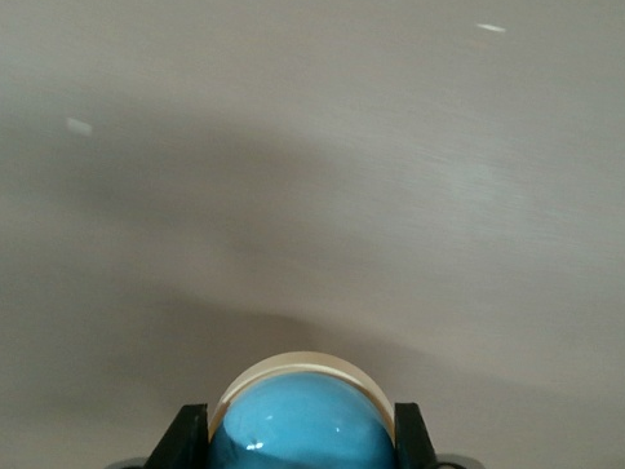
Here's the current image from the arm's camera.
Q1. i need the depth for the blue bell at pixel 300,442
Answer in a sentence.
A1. The camera depth at the blue bell at pixel 300,442 is 13.2 centimetres.

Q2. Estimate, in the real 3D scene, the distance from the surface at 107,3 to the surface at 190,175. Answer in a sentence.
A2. Between the surface at 107,3 and the surface at 190,175, the distance is 7.2 centimetres.

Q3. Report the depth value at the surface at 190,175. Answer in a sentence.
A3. The depth of the surface at 190,175 is 20.4 centimetres.

